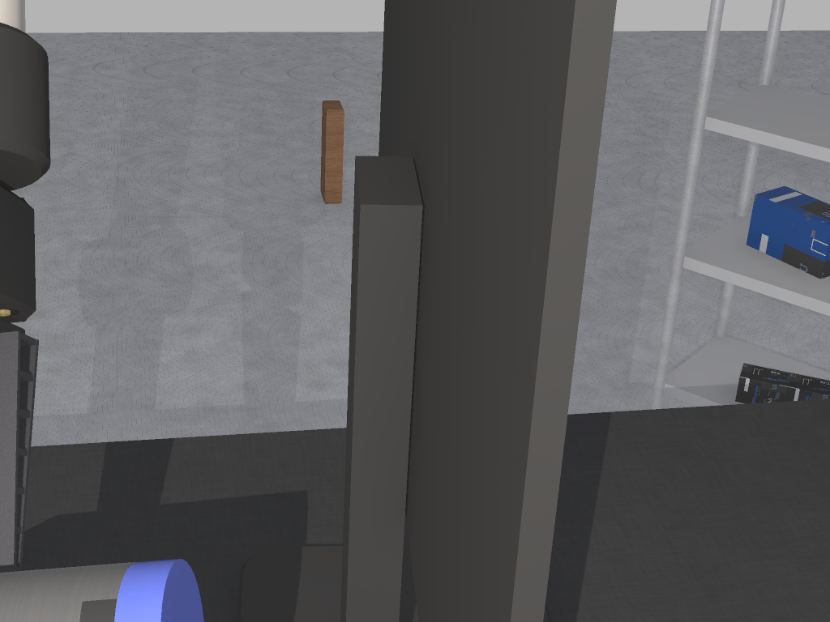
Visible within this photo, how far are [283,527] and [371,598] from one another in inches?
7.52

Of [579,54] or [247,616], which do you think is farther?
[247,616]

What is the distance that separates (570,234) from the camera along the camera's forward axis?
280mm

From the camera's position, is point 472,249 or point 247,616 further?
point 247,616

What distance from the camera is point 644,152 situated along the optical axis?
12.860 feet

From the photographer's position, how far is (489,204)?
36.8cm

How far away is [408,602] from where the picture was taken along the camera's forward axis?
73.9 centimetres

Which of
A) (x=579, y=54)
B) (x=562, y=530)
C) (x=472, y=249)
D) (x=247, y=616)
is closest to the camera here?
(x=579, y=54)

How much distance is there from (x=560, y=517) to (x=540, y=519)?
1.746 ft

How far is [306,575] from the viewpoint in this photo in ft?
2.48

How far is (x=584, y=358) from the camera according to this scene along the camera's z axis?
2789 millimetres

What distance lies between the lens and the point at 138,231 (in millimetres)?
3246

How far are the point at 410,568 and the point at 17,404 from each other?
32.8 cm

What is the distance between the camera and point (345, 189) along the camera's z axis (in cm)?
355.3

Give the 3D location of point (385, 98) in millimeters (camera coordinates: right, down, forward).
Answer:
(-17, -125, 792)

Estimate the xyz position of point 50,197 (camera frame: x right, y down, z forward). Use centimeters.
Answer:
(-91.8, -28.7, 340.5)

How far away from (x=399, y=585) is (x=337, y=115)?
2796mm

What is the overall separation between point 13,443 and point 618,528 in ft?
1.45

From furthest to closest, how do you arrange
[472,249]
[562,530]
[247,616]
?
[562,530], [247,616], [472,249]

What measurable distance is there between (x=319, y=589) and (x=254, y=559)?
0.149 ft

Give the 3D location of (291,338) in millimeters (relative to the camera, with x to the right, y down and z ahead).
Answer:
(-256, 56, 2803)

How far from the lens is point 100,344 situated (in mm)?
2738
